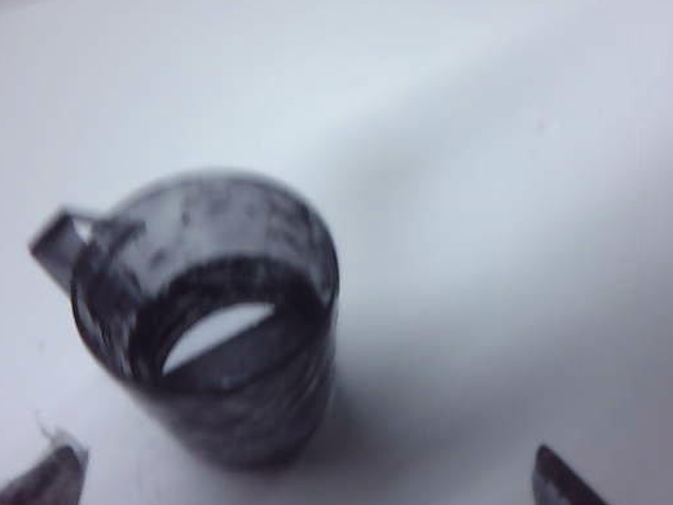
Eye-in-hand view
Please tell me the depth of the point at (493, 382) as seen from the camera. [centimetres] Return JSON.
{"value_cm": 25.7}
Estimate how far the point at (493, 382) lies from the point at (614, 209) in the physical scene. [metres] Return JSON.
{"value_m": 0.124}
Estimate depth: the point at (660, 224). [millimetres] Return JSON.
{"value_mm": 304}
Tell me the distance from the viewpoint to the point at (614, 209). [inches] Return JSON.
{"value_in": 12.2}
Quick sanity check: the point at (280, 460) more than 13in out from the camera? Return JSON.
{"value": false}
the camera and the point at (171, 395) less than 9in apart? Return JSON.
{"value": true}
